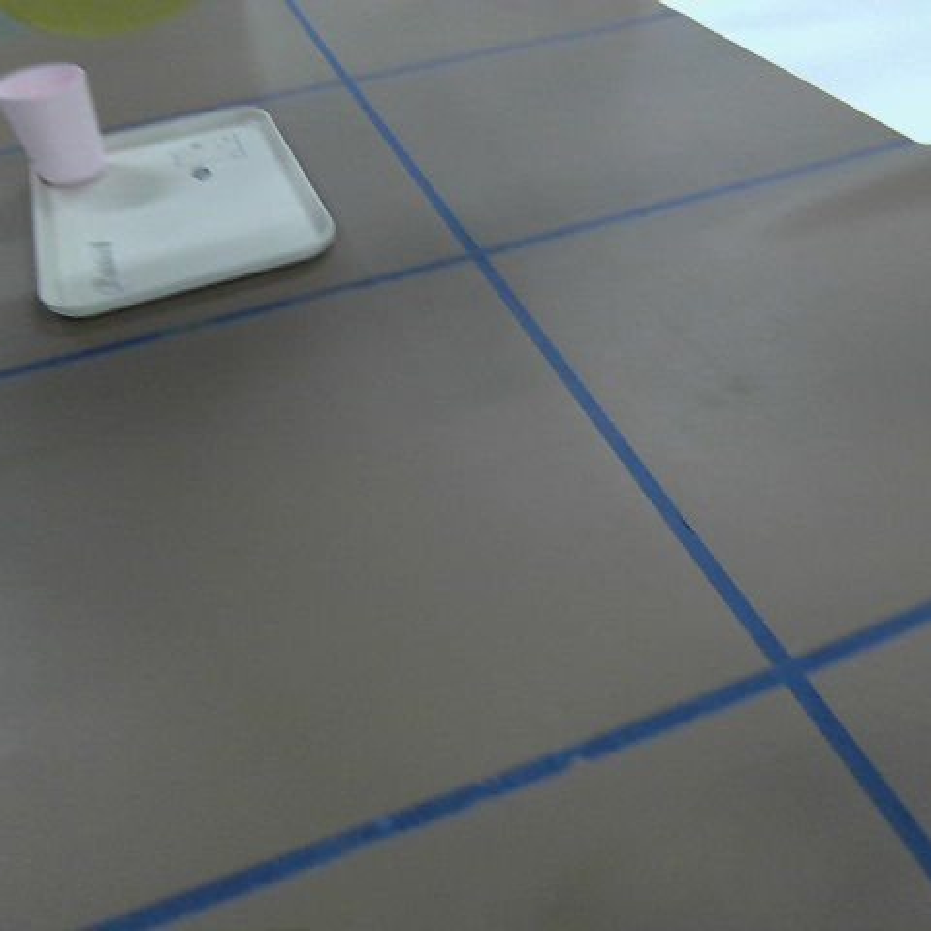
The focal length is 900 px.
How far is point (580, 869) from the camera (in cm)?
33.9
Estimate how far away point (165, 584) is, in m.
0.459
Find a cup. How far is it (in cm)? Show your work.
Position in the image: (45, 105)
Edge pixels: (34, 67), (64, 185)
Size in pixels = √((64 - 34)² + (185 - 67)²) = 122 px
Real size ≈ 10.9 cm
Depth = focal length × real size / size in pixels = 900 × 10.9 / 122 = 80.4 cm
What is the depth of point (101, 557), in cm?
47.6
